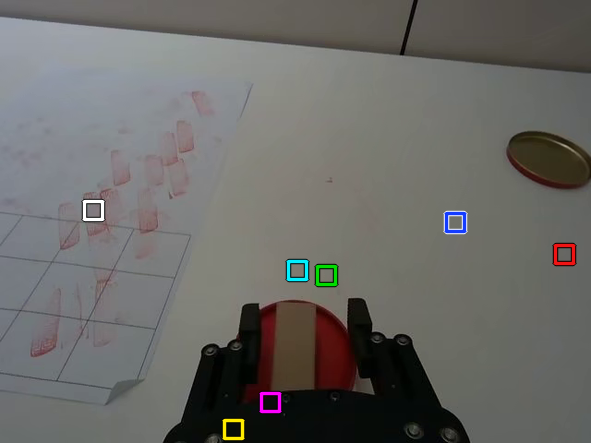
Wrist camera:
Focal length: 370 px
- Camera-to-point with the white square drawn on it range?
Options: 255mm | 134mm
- 255mm
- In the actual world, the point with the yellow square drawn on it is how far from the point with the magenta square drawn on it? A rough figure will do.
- 13mm.
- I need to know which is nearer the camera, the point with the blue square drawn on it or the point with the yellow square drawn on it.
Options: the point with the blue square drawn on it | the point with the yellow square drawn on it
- the point with the yellow square drawn on it
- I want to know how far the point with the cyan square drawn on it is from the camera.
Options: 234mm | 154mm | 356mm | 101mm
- 234mm
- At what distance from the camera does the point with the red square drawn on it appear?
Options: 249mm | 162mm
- 249mm
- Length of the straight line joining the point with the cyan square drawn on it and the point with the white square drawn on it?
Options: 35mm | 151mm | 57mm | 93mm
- 151mm
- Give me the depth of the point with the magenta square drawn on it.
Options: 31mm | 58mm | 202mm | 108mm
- 108mm
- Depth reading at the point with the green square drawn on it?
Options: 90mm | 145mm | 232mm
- 232mm
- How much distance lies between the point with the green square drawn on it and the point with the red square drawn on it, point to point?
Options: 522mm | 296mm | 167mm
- 167mm
